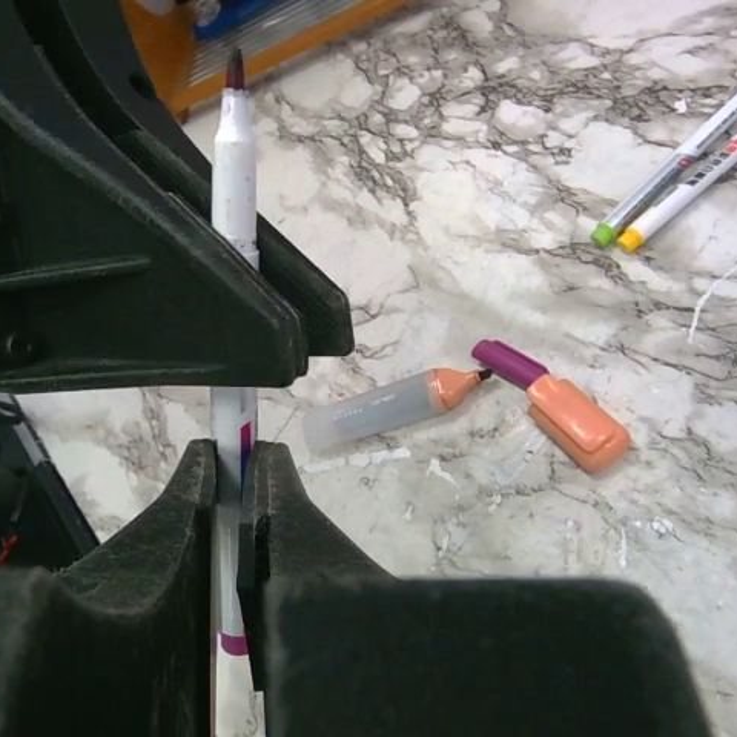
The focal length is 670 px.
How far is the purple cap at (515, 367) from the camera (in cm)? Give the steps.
Physical span ≈ 3.3 cm
Opposite edges: (477, 345), (537, 380)
Span in pixels = sqrt((537 - 477)^2 + (380 - 345)^2) = 69 px
Distance from the camera = focal length * physical span / span in pixels = 670 * 3.3 / 69 = 32.0 cm
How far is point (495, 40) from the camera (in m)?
0.426
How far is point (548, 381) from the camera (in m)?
0.297
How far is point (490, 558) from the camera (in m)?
0.297
